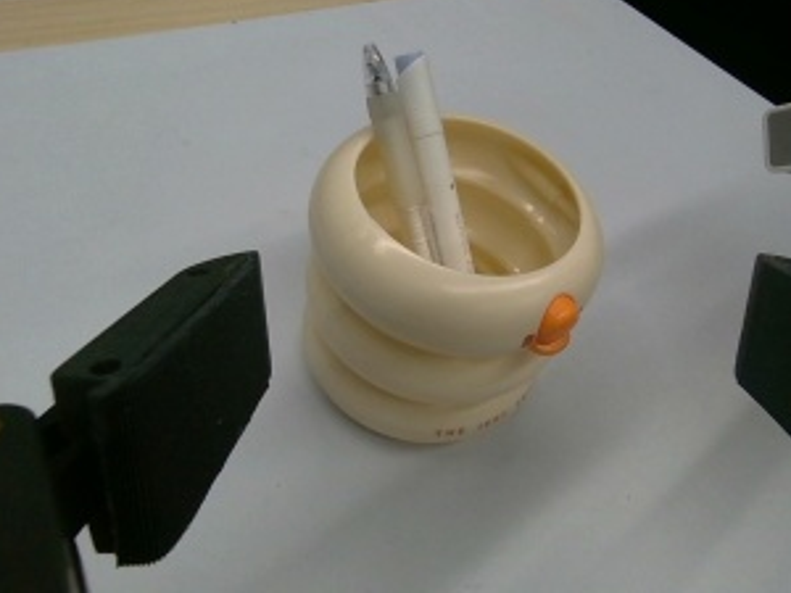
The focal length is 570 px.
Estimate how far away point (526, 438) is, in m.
0.248
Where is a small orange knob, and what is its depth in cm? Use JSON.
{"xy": [547, 343], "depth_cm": 18.1}
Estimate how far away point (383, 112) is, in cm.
19.2
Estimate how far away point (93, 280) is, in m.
0.246
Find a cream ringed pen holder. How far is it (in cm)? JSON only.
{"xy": [433, 338], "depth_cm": 17.2}
